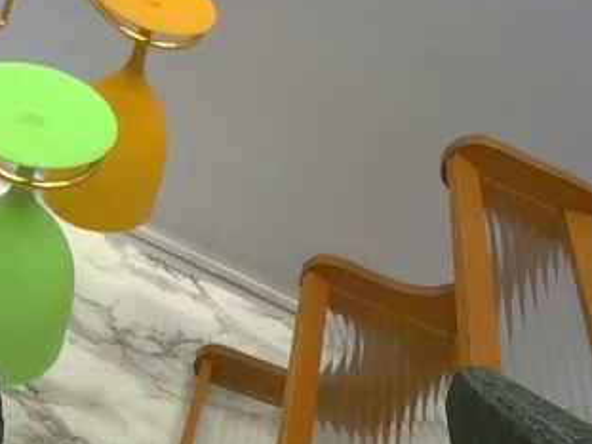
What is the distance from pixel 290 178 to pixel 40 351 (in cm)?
33.8

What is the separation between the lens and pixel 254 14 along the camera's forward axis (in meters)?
0.623

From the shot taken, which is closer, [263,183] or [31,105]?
[31,105]

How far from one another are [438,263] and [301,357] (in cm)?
27.1

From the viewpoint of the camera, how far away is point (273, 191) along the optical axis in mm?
712

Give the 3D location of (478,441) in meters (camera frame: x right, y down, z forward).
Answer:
(0.032, 0.039, 0.131)

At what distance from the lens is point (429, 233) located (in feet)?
2.306

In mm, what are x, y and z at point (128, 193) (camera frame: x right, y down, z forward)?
(-116, -19, 516)

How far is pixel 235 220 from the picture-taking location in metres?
0.740

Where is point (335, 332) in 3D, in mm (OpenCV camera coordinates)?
(30, 84, 565)

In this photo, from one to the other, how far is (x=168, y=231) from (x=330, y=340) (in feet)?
0.853

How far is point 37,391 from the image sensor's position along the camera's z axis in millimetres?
569

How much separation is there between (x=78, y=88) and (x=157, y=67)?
302mm

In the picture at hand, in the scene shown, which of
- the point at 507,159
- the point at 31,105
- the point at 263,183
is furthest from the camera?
the point at 263,183

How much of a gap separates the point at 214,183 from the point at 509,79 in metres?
0.281

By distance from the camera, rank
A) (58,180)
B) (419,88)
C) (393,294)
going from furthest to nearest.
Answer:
(419,88) > (393,294) > (58,180)

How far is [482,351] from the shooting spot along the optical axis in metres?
0.363

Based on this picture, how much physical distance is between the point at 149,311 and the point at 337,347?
0.200 m

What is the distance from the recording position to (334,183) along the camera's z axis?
2.279 feet

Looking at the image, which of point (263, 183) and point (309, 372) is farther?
point (263, 183)

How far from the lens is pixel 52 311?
0.401 metres

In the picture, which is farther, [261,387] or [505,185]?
[261,387]

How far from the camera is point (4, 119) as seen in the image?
1.109 ft
